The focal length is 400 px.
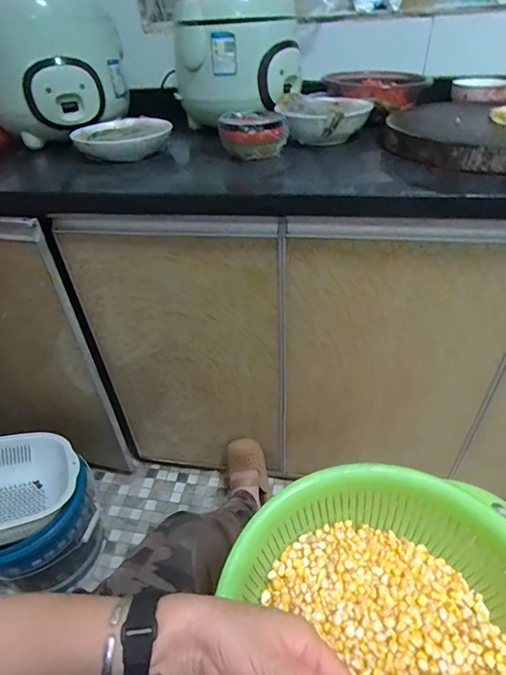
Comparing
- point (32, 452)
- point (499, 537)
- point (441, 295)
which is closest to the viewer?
point (499, 537)

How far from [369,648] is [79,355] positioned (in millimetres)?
792

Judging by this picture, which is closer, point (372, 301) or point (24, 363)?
point (372, 301)

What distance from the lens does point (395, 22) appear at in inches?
34.31

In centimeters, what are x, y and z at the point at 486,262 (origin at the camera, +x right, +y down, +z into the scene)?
(35.7, -11.4, 61.7)

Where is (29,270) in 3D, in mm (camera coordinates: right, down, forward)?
(-438, -132, 793)

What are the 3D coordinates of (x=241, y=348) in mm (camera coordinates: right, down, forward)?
(-25, 24, 846)

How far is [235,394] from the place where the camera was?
935 millimetres

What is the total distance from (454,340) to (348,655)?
529 mm

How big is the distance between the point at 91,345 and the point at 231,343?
12.93 inches

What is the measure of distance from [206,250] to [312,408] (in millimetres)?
410

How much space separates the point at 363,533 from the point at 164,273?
0.550 metres

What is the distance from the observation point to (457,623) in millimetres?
402

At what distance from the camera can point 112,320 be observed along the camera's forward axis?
0.860m

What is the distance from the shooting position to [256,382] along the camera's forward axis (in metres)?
0.885

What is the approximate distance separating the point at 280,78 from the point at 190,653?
877 mm

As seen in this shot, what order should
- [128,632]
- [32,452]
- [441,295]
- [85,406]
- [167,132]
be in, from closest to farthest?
[128,632] → [441,295] → [167,132] → [32,452] → [85,406]

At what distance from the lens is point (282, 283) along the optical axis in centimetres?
71.1

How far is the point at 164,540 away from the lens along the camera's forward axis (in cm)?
57.6

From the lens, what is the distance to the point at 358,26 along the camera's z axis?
88.4 cm

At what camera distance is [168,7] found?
1052 mm

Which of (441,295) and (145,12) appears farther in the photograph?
(145,12)

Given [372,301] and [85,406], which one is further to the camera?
[85,406]
